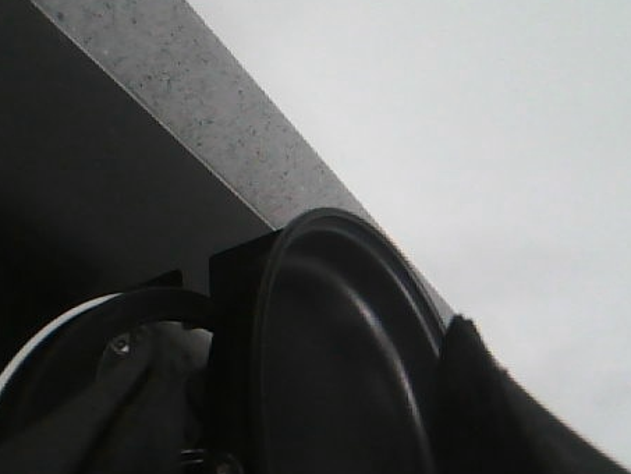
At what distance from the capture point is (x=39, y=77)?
269mm

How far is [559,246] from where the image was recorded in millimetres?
528

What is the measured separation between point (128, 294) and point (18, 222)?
44 mm

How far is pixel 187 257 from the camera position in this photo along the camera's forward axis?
312 millimetres

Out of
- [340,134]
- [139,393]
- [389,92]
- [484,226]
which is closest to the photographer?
[139,393]

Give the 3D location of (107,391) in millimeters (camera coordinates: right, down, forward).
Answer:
(-29, 21, 95)

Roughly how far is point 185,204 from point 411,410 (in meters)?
0.140

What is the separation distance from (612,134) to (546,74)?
69 millimetres

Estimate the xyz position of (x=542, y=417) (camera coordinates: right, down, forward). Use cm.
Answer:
(3.0, 2.4, 8.9)

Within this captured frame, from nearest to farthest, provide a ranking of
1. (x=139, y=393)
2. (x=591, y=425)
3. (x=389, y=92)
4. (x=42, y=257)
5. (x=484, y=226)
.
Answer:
(x=139, y=393) < (x=42, y=257) < (x=389, y=92) < (x=484, y=226) < (x=591, y=425)

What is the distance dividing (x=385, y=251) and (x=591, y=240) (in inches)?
11.74

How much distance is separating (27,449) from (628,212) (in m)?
0.490

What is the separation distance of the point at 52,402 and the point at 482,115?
1.039 feet

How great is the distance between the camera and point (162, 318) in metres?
0.255

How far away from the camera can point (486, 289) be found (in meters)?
0.580

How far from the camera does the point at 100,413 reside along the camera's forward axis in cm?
8.9

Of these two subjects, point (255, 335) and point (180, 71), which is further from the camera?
point (180, 71)

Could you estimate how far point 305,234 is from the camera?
255mm

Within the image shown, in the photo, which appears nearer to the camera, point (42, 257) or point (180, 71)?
point (42, 257)

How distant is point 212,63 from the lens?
389 mm

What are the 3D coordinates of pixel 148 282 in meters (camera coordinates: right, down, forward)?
(-0.068, 0.019, 0.282)

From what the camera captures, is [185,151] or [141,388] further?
[185,151]

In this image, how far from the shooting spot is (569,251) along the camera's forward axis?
20.95 inches
